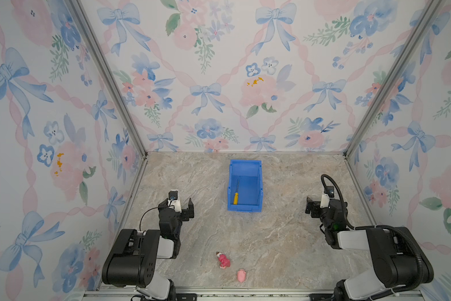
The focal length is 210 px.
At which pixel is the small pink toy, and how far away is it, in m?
(241, 275), 0.805 m
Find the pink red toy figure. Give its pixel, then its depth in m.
(224, 262), 0.819 m
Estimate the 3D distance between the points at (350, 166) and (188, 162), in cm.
92.2
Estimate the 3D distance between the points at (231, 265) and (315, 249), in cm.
35.0
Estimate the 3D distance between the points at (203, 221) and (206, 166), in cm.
33.0
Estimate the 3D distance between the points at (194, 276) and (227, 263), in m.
0.136
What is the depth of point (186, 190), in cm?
107.0
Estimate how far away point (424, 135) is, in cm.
76.6
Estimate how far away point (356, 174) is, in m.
1.182
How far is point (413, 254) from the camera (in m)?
0.445
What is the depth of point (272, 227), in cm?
94.6
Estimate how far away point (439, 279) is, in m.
0.707
